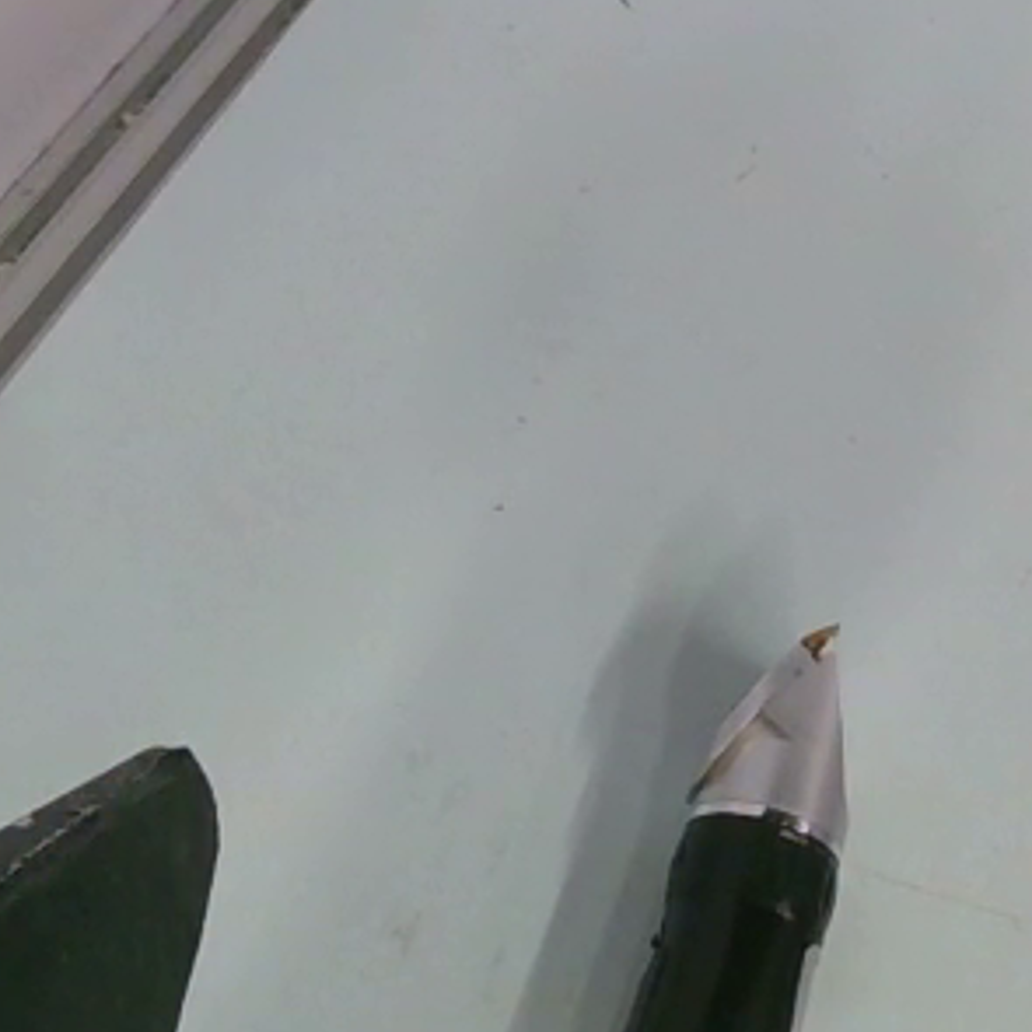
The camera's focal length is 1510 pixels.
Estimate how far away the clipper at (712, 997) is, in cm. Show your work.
Actual span ~ 3.8 cm
Opposite edges: (641, 976), (798, 1024)
Span in the image = sqrt((798 - 641)**2 + (1024 - 976)**2) = 164 px
Distance = focal length * actual span / span in the image = 1510 * 3.8 / 164 = 35.0 cm
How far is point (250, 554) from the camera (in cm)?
41.5
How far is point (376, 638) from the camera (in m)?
0.410
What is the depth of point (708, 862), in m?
0.358
